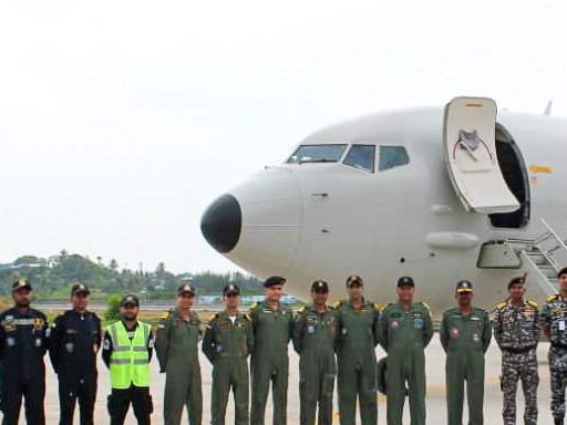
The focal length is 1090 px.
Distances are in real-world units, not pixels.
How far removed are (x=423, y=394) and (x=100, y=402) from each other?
5924 millimetres

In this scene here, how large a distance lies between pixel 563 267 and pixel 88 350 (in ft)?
26.9

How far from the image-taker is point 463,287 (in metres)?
9.71

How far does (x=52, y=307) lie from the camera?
242 ft

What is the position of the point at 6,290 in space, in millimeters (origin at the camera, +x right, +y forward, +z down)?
(-18163, 73774, 5220)

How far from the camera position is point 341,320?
9.60 metres

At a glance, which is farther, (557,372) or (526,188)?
(526,188)

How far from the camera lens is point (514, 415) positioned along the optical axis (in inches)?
373

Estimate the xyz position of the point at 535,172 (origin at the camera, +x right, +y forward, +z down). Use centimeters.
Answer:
(351, 1495, -57)

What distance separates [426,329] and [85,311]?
304 centimetres

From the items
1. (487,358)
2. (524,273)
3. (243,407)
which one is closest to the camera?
(243,407)

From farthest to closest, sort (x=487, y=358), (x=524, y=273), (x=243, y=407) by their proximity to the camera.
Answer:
(x=487, y=358), (x=524, y=273), (x=243, y=407)

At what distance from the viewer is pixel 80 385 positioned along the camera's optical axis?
8.85 metres

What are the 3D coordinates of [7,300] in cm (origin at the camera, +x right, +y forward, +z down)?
(-1253, 5106, 407)

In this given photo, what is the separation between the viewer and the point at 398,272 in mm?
13714

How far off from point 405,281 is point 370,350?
2.34ft

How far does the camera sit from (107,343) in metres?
9.06

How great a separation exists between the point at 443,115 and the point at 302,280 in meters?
3.14

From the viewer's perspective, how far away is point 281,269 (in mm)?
13139

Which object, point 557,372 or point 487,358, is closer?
point 557,372

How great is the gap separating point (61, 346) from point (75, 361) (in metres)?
0.17

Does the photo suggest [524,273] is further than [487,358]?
No

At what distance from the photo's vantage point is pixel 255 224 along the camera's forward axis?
12962 mm
